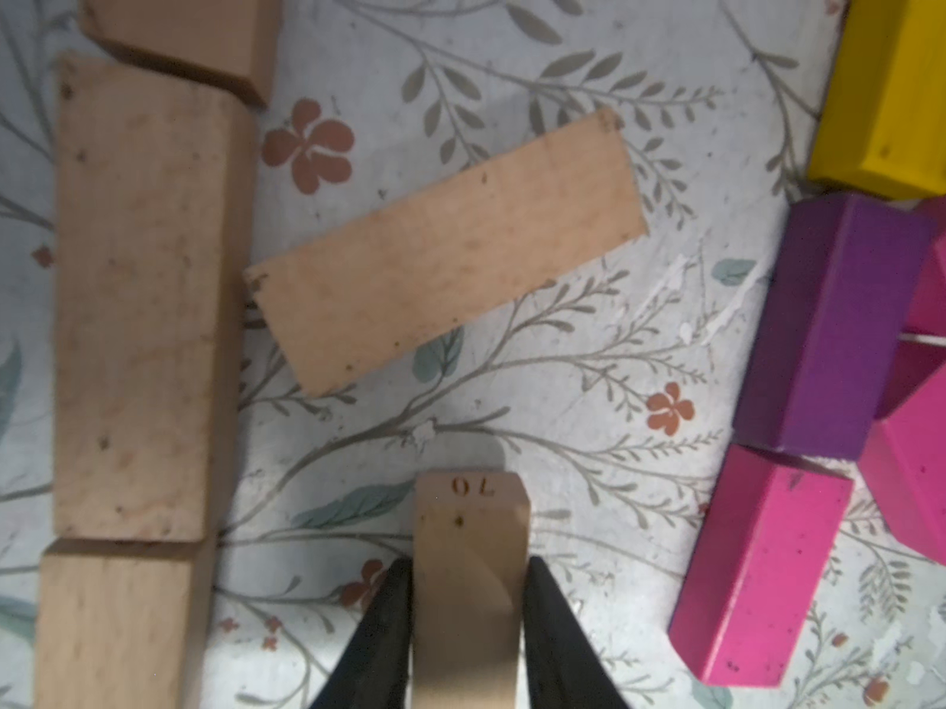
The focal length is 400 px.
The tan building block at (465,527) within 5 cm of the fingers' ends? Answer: yep
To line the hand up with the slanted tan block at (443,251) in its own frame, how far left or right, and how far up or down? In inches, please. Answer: 0.2 in left, 2.8 in up
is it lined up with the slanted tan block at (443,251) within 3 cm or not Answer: nope
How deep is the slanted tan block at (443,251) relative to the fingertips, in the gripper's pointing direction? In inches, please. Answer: 0.5 in
